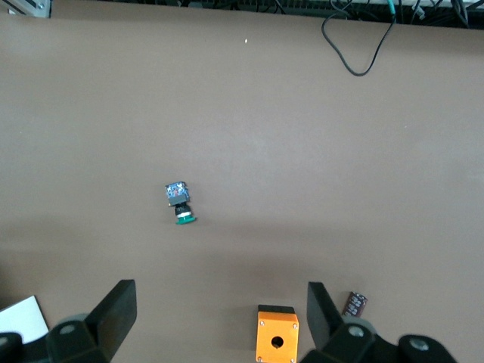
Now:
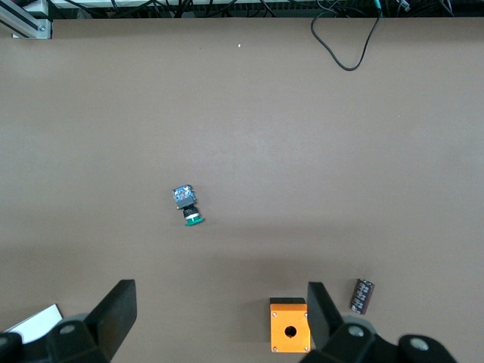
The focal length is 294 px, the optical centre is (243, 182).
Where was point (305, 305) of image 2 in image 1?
[294, 315]
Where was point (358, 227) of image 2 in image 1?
[354, 238]
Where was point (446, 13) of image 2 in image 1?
[462, 24]
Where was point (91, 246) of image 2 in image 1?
[76, 238]
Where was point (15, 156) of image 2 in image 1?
[2, 138]
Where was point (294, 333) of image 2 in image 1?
[281, 344]
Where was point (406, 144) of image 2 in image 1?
[410, 156]
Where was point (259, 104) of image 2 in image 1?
[262, 104]
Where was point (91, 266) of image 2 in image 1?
[74, 259]
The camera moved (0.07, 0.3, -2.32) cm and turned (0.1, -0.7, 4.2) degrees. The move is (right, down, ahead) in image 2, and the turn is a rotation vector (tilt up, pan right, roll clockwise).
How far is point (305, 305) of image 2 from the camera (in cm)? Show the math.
Same point in image 1: (294, 315)
Lens distortion: small
With the camera's turn undone = (294, 315) rotated by (-0.1, 0.7, -4.2) degrees = (307, 312)
Shift in y = 312 - 305 = 7 px, too small to triangulate
Estimated depth ~ 56.1 cm
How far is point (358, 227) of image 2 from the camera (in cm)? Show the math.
Same point in image 1: (354, 238)
Lens distortion: small
With the camera's turn undone = (354, 238) rotated by (-0.1, 0.7, -4.2) degrees = (362, 230)
Shift in x = 362 - 358 = 4 px, too small to triangulate
Estimated depth ~ 58.9 cm
